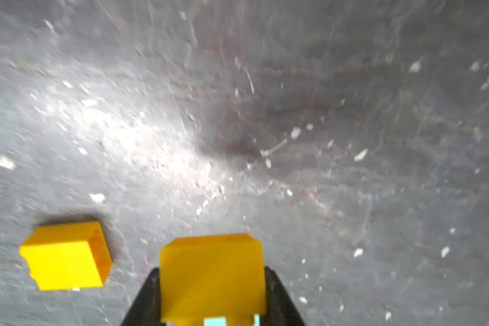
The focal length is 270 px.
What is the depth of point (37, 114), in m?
0.137
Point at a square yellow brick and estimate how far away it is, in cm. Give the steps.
Location: (66, 253)
Edges: (62, 225), (69, 288)
Size in the image = √((69 − 62)² + (288 − 225)²) = 63 px
Physical size ≈ 3.5 cm
Distance from the camera = focal length × physical size ÷ size in the image = 270 × 3.5 ÷ 63 = 15.0 cm
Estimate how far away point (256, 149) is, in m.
0.141
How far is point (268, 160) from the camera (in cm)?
14.4
